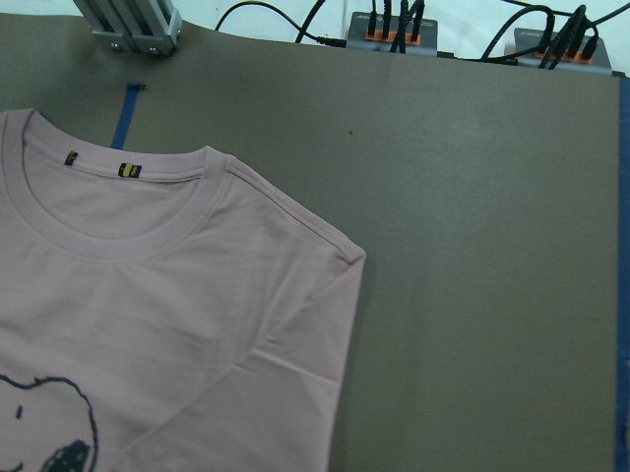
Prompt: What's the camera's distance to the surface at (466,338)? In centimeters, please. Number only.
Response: 32.4

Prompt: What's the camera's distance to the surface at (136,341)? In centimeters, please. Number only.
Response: 32.9

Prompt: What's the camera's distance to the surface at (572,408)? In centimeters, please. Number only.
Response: 31.0

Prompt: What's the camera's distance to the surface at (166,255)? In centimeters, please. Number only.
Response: 34.5

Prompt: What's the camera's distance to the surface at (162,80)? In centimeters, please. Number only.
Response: 38.4

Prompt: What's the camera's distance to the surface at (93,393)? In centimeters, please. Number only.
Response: 32.0

